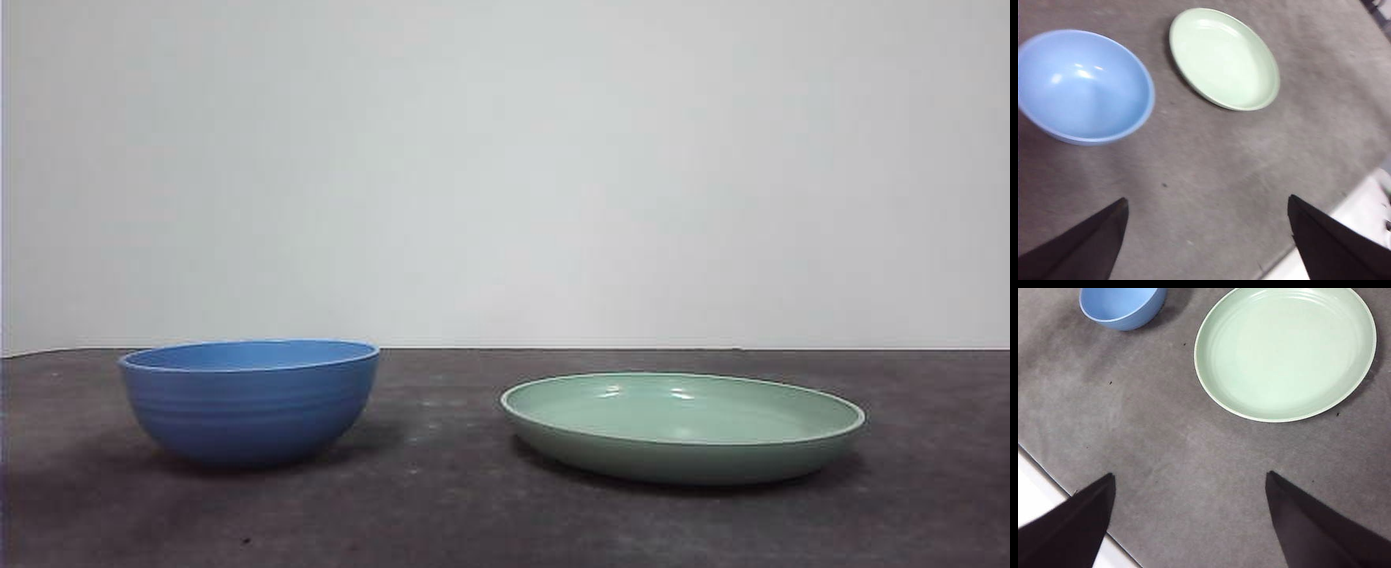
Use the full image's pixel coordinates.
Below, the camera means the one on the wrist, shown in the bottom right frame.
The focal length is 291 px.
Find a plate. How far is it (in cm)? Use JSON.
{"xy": [1285, 344], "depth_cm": 36.1}
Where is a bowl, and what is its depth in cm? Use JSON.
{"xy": [1125, 290], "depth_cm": 48.2}
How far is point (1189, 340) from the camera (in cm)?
41.3
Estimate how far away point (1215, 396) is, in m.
0.346
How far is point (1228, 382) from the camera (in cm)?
36.4
